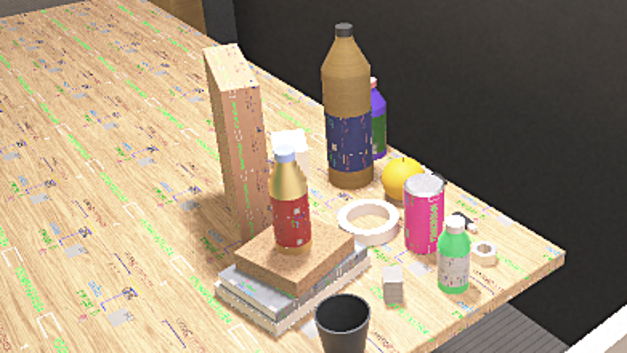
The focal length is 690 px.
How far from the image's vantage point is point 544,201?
160.7 centimetres

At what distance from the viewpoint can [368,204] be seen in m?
1.234

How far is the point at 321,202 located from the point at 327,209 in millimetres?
25

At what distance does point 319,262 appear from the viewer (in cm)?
103.3

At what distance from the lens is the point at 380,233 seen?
1159 mm

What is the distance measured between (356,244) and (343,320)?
16.1 cm

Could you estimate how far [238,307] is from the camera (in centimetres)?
106.7

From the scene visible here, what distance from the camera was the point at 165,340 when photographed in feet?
3.374

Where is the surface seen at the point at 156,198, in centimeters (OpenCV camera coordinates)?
(-28.9, 3.9, 134.6)

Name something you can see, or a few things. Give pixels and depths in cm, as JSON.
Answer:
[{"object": "bottle", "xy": [453, 257], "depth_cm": 101.3}, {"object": "can", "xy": [424, 212], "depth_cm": 108.7}, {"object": "box", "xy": [297, 267], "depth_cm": 102.8}]

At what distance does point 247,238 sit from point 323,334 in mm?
303

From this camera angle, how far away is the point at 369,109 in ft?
4.111

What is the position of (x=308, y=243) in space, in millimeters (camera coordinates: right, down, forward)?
(-5, 99, 1054)

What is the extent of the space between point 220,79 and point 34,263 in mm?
446

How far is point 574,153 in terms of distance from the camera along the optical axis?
147.1 centimetres
